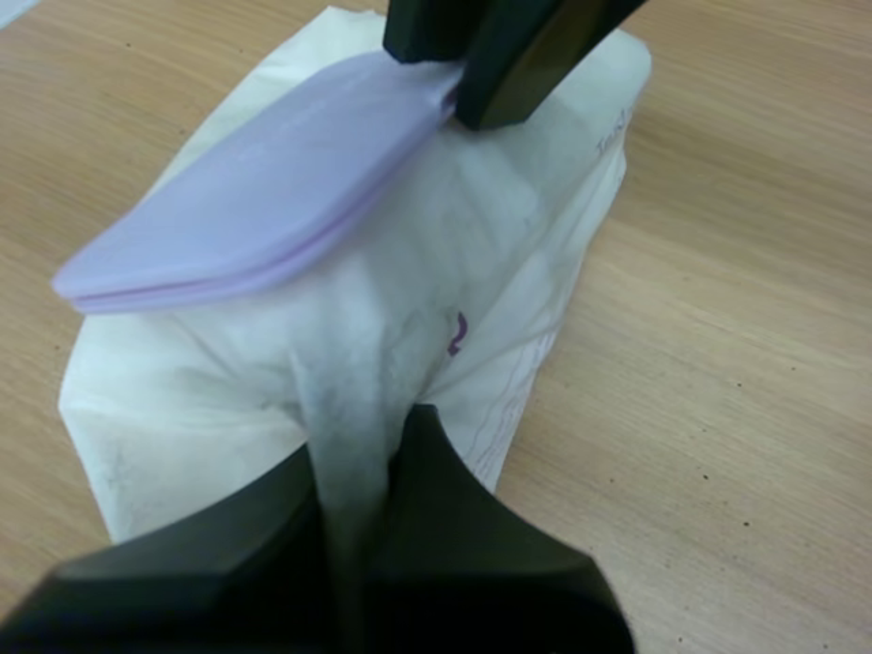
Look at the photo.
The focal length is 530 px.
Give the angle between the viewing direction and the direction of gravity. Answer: 26 deg
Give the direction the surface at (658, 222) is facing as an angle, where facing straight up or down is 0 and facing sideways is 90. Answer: 0 deg
